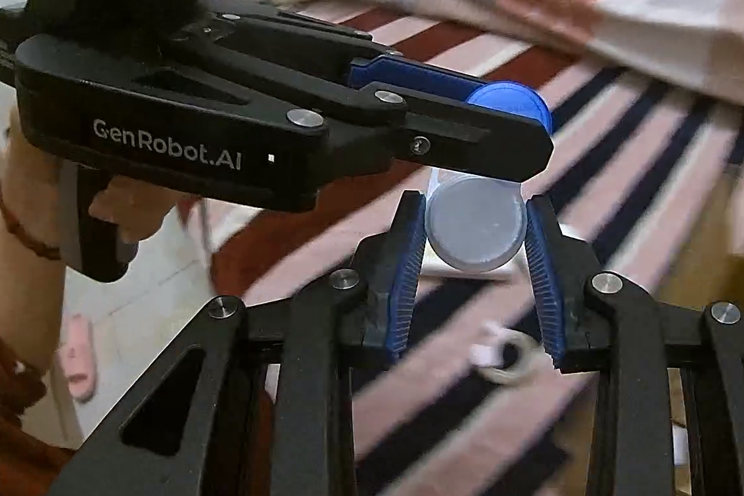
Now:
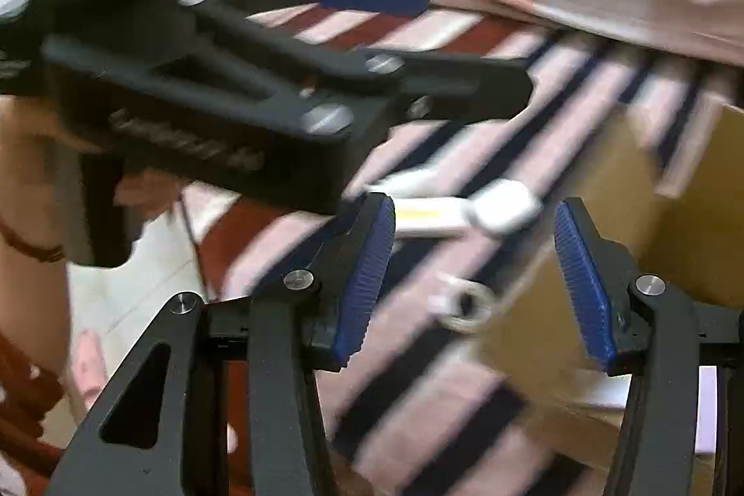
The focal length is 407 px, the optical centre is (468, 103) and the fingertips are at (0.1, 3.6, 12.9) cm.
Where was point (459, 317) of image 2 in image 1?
[500, 368]
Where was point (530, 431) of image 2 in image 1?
[566, 488]
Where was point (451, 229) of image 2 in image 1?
[499, 274]
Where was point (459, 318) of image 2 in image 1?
[500, 369]
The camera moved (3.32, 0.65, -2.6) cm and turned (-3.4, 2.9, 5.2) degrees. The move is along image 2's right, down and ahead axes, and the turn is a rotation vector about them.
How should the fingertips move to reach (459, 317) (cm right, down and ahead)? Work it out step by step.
Same point in image 1: (500, 368)
Lens distortion: too large to triangulate
Depth ≈ 28.5 cm
Right of the camera ≈ -0.8 cm
Down from the camera ≈ 16.6 cm
Offset = (right, down, depth) − fingertips = (-0.8, 16.6, 28.5) − (0.1, 3.6, 12.9) = (-0.9, 13.0, 15.6) cm
Is that point where the fingertips would close? no
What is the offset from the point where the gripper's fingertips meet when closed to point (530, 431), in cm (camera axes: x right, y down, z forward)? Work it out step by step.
Same point in image 1: (566, 488)
Lens distortion: too large to triangulate
Depth ≈ 21.2 cm
Right of the camera ≈ 4.3 cm
Down from the camera ≈ 22.9 cm
Offset = (right, down, depth) − fingertips = (4.3, 22.9, 21.2) − (0.1, 3.6, 12.9) = (4.2, 19.3, 8.3) cm
Is that point where the fingertips would close? no
